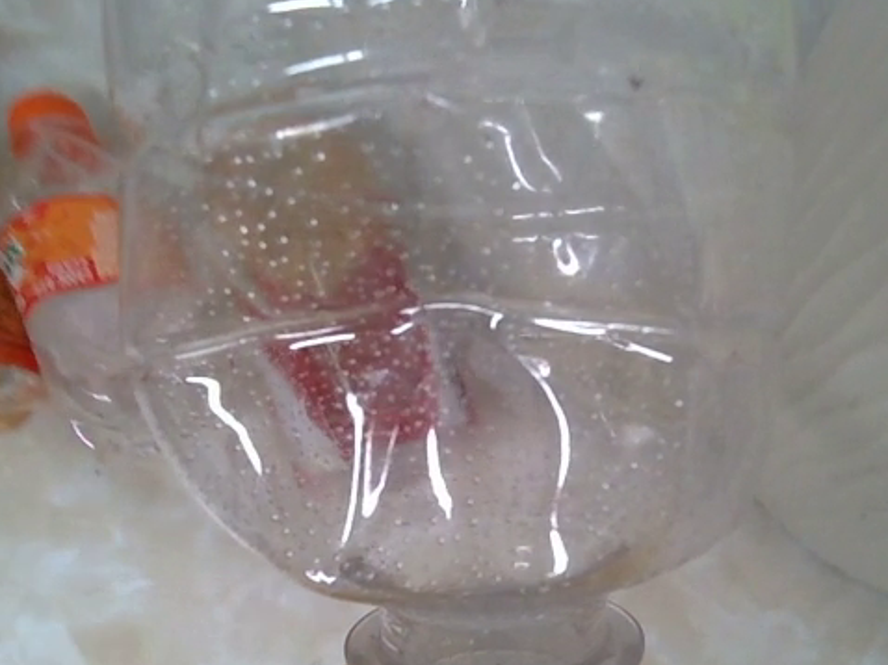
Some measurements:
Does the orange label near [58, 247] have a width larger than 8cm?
No.
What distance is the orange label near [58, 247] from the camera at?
0.245m.
